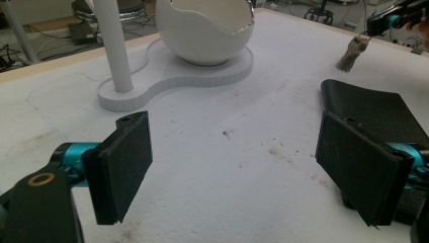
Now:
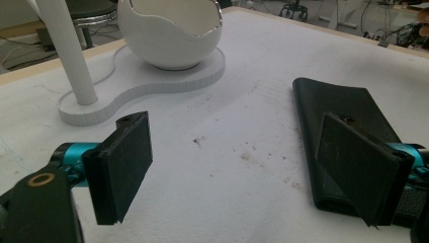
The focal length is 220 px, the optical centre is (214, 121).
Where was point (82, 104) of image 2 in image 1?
[119, 91]
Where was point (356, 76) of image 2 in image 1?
[387, 81]
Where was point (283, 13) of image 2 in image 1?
[307, 17]
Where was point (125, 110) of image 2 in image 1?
[157, 101]
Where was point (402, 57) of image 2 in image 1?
out of view
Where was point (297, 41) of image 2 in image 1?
[325, 43]
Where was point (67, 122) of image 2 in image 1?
[105, 107]
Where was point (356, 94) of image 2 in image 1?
[387, 99]
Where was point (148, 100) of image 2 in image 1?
[178, 92]
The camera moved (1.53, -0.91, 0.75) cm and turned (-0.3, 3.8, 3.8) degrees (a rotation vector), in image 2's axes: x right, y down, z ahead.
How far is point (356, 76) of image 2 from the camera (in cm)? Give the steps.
Match in image 1: (387, 81)
Lens distortion: small
Corrected for the turn = (387, 81) rotated by (0.3, -3.8, -3.8) degrees = (362, 71)
Disparity in x = 362 - 356 = 6 px, too small to triangulate
Depth ≈ 36.5 cm
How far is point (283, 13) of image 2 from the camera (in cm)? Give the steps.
Match in image 1: (307, 17)
Lens distortion: small
Corrected for the turn = (307, 17) rotated by (0.3, -3.8, -3.8) degrees = (284, 13)
Disparity in x = 284 - 283 = 1 px, too small to triangulate
Depth ≈ 298.6 cm
